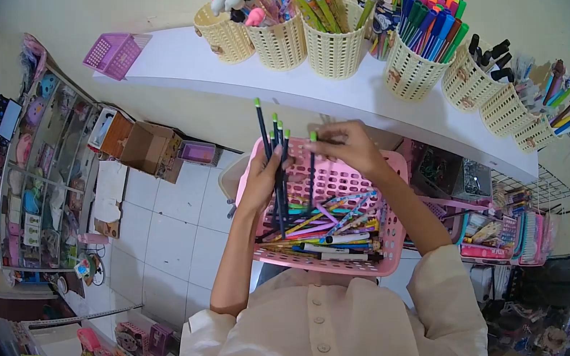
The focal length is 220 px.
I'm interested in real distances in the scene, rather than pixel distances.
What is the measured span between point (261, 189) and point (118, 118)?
70.81 inches

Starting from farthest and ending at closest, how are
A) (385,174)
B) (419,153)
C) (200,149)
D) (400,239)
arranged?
(200,149)
(419,153)
(400,239)
(385,174)

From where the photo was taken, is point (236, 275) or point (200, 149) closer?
point (236, 275)

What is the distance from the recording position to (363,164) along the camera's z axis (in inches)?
10.91

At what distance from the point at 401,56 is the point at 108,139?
79.21 inches

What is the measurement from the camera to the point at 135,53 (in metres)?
0.402

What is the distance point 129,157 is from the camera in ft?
4.347

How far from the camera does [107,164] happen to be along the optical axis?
1.434 metres

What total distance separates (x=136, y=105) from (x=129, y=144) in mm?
332

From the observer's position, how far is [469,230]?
0.591 metres

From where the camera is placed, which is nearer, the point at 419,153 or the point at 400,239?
the point at 400,239

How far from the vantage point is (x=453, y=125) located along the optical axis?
0.867ft

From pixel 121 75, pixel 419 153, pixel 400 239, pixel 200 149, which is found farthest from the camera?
pixel 200 149

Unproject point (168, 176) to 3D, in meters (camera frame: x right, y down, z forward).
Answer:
(-0.768, 0.000, 1.334)

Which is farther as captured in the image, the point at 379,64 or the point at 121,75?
the point at 121,75

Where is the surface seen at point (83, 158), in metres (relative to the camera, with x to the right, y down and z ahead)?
(-1.779, -0.129, 1.348)

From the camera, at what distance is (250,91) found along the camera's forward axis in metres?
0.347

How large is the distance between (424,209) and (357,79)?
21.9 centimetres

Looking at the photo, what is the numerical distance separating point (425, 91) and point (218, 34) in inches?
12.27

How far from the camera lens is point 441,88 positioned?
0.275m

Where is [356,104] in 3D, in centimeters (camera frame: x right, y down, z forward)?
(10.3, -10.6, 29.9)

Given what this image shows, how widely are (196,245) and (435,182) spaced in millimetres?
1331

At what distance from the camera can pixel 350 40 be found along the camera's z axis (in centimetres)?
22.4
